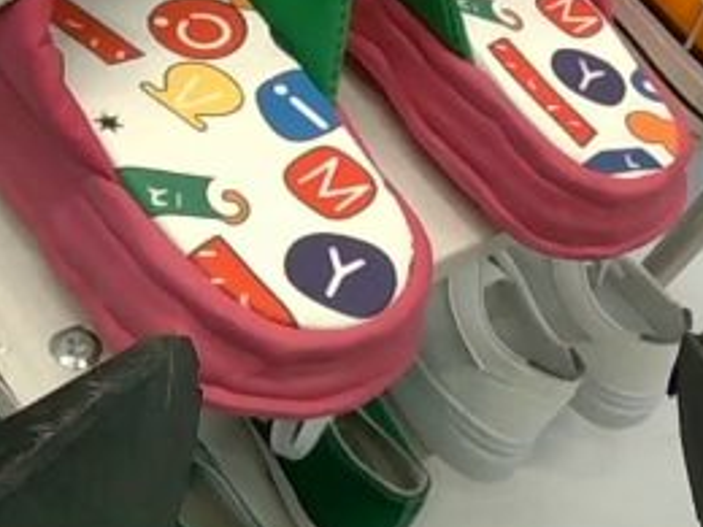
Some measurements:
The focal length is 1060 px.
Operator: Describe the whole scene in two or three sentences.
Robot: Two slippers with pink soles, green straps and white insoles printed with bright letters and shapes rest on a light-coloured shelf. Below them are a pair of pale grey or white shoes and a green shoe with a white strap or tab. Dark gripper fingers show at the lower left and right edges.
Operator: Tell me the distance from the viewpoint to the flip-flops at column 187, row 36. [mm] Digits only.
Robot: 280
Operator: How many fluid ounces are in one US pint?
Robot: 16 US fluid ounces
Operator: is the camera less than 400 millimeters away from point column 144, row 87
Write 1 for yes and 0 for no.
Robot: 1
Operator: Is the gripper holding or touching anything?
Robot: The gripper is open and doesn't appear to be holding anything.
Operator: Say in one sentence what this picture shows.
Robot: A pair of pink-soled slippers with colourful letter-patterned insoles sits on a pale shelf, with other shoes below and dark gripper fingers at the edges.
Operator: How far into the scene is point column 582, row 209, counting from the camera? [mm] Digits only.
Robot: 300
